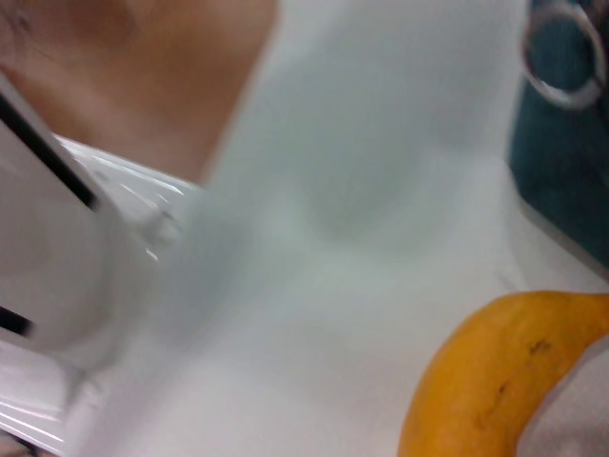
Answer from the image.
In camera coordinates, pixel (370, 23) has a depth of 30 cm.
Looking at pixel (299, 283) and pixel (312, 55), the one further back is pixel (312, 55).
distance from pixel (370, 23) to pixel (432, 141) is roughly 7 cm
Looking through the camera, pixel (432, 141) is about 28 cm away.
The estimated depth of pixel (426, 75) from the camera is 29 cm.
